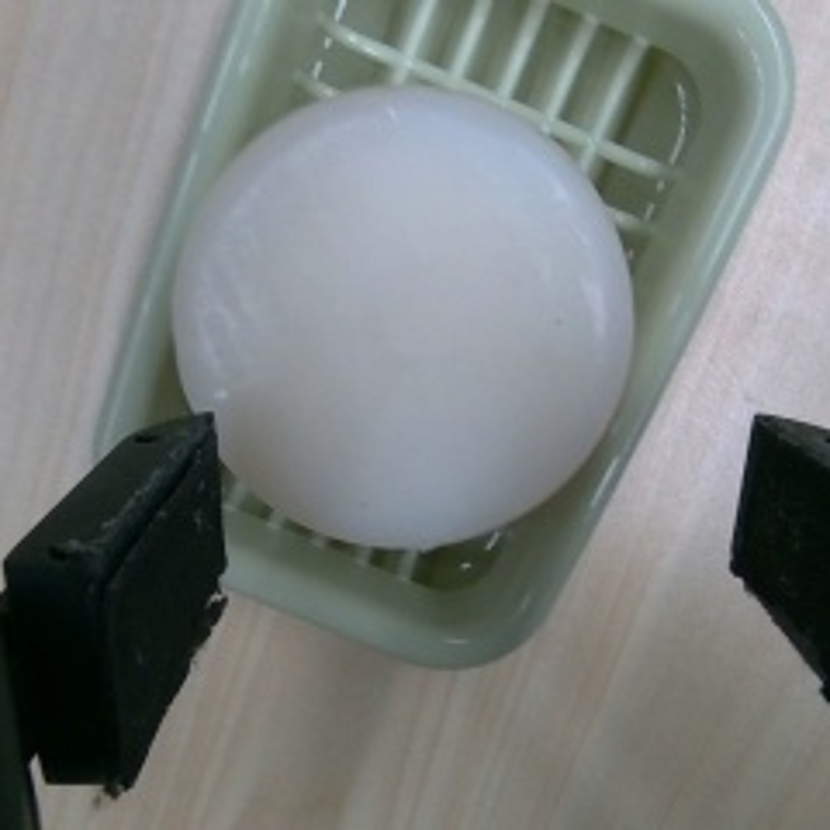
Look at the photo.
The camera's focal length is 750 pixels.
The pale green basket at <644, 77>, when compared with the white oval soap bar in the photo, sits on the right.
Sliding the pale green basket at <644, 77> over to the white oval soap bar would move it in the image in this vertical direction: down.
